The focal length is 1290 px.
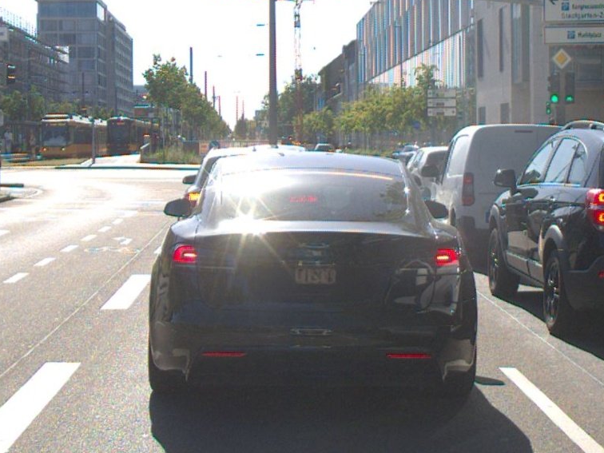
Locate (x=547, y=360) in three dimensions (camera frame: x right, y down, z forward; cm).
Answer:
(176, 91, 929)

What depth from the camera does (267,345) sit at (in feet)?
23.2

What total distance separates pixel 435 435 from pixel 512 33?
69.9 meters

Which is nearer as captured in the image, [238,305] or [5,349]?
[238,305]

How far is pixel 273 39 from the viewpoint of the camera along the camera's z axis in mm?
69785

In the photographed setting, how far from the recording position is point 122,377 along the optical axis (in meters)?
8.50

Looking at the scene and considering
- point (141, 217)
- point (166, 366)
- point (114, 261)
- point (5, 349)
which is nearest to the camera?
point (166, 366)

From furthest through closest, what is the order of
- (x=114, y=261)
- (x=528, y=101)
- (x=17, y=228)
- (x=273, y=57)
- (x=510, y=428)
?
(x=528, y=101), (x=273, y=57), (x=17, y=228), (x=114, y=261), (x=510, y=428)

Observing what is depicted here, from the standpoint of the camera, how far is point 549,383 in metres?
8.48

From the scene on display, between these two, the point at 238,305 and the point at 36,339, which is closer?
the point at 238,305

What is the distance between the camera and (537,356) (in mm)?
9498

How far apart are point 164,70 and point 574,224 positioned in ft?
220

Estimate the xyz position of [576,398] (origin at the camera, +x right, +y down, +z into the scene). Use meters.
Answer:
(1.68, 1.00, 7.97)

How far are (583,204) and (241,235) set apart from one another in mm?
3872

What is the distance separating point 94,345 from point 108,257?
23.9ft

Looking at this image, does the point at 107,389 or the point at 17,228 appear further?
the point at 17,228

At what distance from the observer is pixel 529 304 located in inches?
497

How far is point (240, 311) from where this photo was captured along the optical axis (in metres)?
7.08

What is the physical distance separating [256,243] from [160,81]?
224 feet

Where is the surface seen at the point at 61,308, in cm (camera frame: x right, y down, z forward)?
(-221, 72, 1195)

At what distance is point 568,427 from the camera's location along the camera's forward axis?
7.23 meters

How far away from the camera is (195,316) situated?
716 cm

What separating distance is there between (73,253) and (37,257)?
0.78 meters
